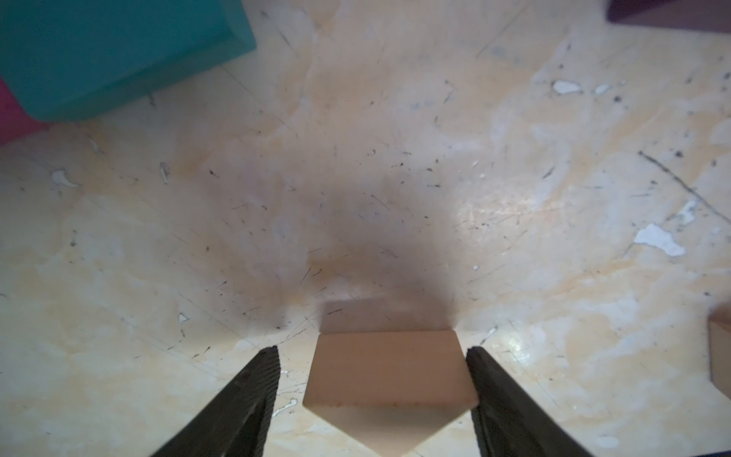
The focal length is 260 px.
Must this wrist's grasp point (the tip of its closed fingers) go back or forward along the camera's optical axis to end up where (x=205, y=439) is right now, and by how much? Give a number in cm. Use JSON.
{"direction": "back", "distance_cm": 3.7}

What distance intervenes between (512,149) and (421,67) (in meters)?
0.038

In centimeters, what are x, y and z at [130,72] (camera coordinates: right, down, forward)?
(-5.9, -3.4, 6.3)

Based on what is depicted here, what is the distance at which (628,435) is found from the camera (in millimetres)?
131

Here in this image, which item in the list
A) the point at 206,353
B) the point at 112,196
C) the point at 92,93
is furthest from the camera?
the point at 206,353

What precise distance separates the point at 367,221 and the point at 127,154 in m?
0.083

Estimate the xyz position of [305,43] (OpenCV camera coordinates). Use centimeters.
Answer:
(-1.8, -4.7, 7.3)

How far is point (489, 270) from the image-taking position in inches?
3.88

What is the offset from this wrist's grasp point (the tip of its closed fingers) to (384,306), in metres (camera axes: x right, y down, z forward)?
(0.006, -0.017, 0.010)

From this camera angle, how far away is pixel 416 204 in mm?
89

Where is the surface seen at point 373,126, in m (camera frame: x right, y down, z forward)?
(0.002, -0.027, 0.081)

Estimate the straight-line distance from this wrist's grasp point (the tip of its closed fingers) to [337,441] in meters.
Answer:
0.074

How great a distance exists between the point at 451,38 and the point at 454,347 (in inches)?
3.83

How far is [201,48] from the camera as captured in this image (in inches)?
2.43

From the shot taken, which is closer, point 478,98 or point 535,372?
point 478,98

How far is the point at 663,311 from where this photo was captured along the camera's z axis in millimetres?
104

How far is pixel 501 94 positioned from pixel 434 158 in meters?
0.026

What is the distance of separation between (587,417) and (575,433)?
0.011m

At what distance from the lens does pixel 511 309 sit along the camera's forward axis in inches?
4.12

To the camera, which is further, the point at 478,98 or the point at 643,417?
the point at 643,417

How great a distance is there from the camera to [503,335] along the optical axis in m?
0.109

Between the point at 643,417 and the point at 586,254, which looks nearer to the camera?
the point at 586,254

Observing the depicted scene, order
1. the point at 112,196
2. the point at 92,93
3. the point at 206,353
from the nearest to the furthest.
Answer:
the point at 92,93 < the point at 112,196 < the point at 206,353

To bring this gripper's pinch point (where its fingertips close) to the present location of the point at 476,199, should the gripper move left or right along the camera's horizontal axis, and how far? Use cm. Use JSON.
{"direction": "right", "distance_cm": 3.7}

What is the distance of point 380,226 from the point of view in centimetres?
9.3

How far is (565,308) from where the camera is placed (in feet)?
0.341

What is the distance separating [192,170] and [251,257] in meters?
0.035
